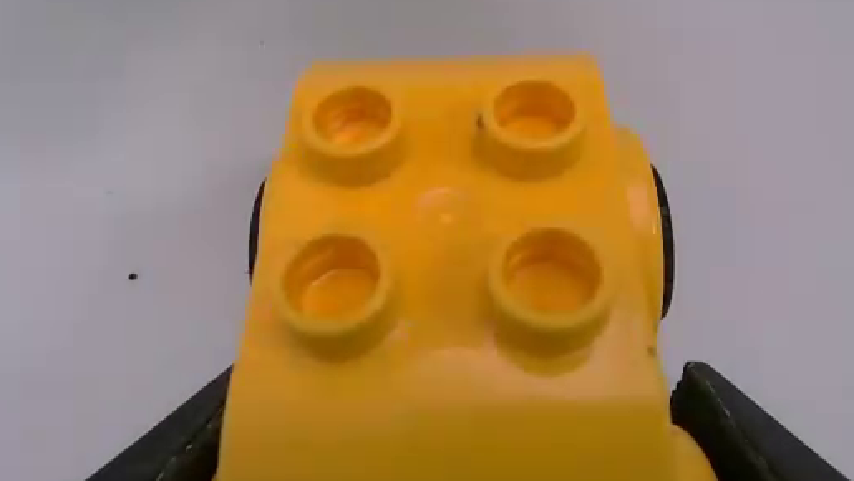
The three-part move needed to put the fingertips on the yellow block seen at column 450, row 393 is 0.0 in to the left, 1.2 in up and 1.1 in back.
